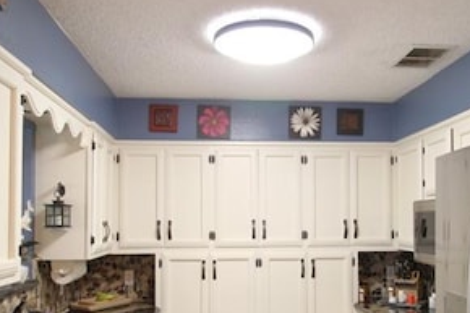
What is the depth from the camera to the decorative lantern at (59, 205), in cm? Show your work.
Edges: (58, 182), (58, 228)
Real size across the view ≈ 26.2 cm
Size in pixels = 228 - 182 = 46 px
Focal length ≈ 450 px
Depth = focal length × real size / size in pixels = 450 × 26.2 / 46 = 256.3 cm
